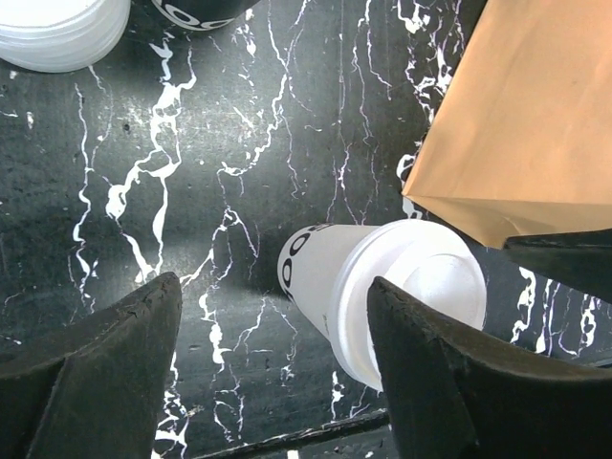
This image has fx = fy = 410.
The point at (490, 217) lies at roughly 0.288 m from the camera.
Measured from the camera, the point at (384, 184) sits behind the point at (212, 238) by 0.056 m.
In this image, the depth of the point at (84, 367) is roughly 0.075 m.
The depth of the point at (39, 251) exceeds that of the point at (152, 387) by 0.113 m.
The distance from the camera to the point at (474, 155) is 0.288 m.
